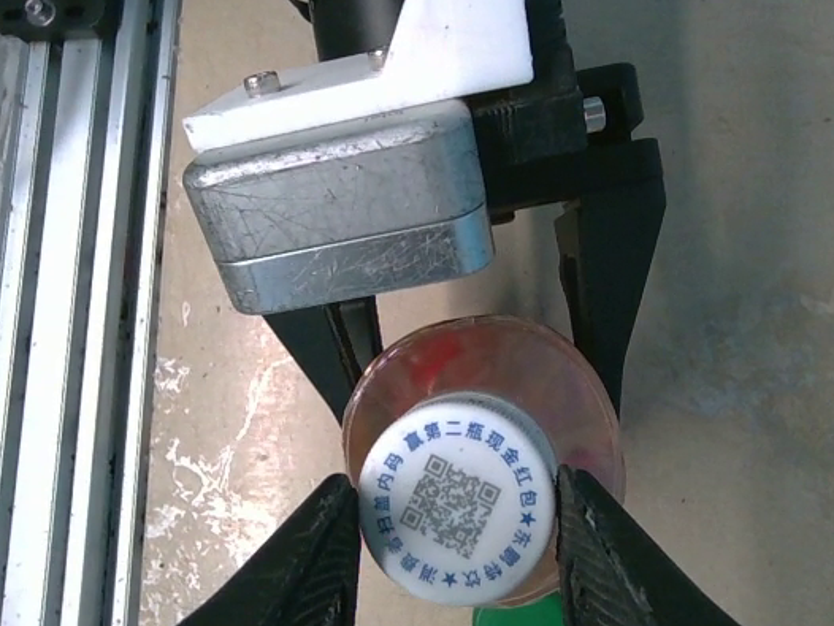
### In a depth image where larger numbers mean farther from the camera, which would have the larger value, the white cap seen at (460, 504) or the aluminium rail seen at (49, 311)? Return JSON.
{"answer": "the aluminium rail"}

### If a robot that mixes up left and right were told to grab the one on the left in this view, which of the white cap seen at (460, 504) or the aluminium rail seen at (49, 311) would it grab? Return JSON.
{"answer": "the white cap"}

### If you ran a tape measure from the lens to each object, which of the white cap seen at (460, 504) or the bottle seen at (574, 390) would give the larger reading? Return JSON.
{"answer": "the bottle"}

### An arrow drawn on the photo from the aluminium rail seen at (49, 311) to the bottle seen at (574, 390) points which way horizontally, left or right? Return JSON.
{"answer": "right"}

